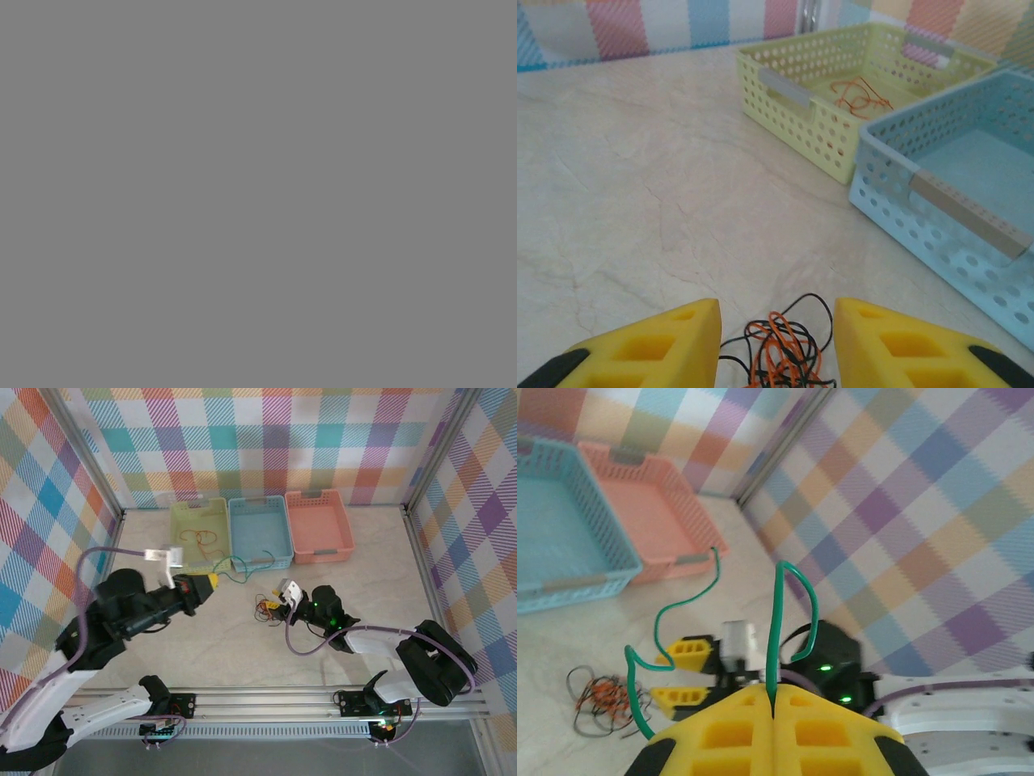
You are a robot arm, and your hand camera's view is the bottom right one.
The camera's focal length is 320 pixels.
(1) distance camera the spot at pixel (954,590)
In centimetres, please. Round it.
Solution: Roughly 70 cm.
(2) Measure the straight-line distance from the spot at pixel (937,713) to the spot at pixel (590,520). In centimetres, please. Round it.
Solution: 61 cm
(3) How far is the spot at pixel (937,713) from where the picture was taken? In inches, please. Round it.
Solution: Looks like 14 in.
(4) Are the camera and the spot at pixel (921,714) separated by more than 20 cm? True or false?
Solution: true
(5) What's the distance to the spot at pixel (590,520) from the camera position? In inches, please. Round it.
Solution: It's 22 in away.
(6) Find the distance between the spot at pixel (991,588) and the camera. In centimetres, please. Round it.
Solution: 66 cm from the camera.
